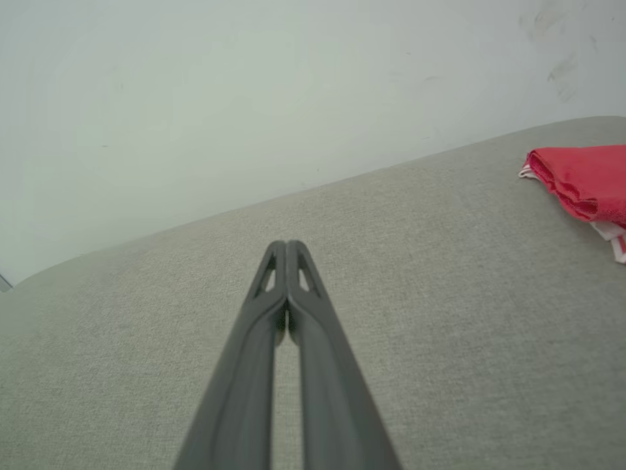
Prompt: depth check: the point at (582, 260) vs the point at (466, 369), which is farther
Return JSON.
Response: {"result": "point at (582, 260)"}

